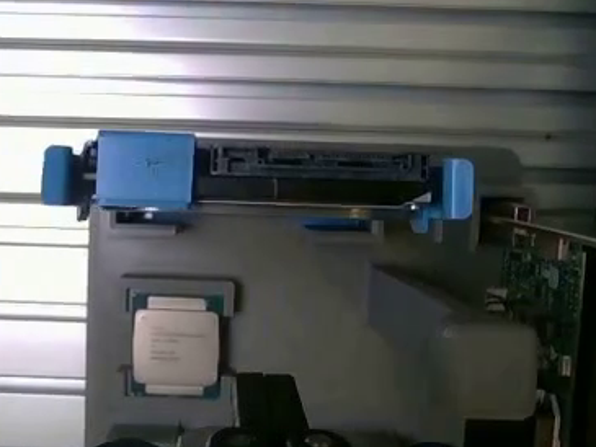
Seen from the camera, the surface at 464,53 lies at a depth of 0.34 m.
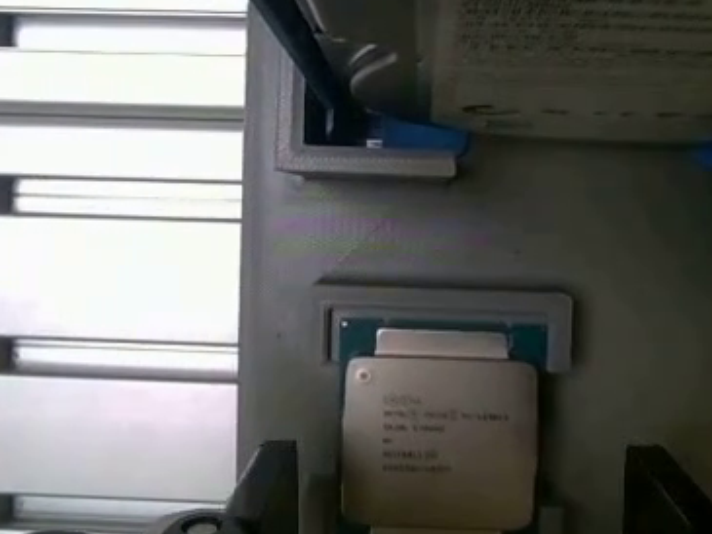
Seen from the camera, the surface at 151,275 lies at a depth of 0.19 m.
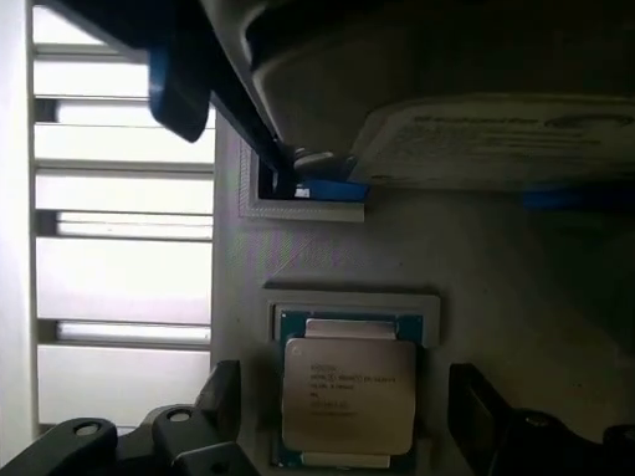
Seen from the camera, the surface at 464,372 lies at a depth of 0.14 m.
